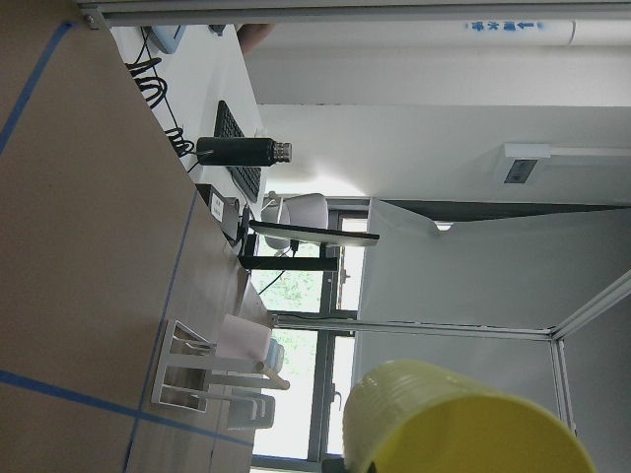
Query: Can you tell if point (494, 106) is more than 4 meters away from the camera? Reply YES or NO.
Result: NO
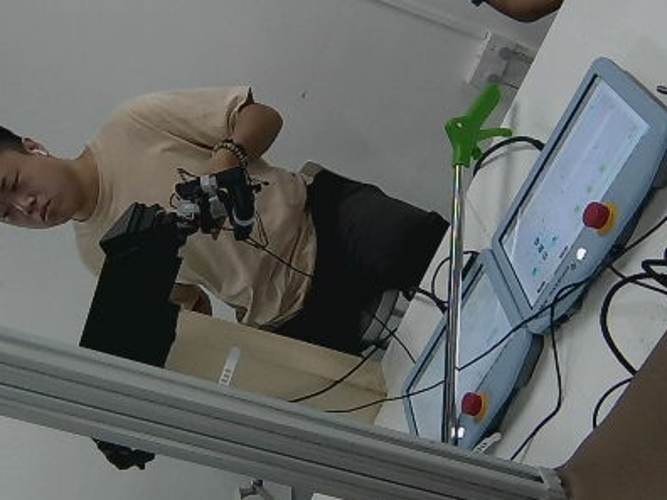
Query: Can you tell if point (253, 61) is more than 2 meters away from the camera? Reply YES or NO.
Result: YES
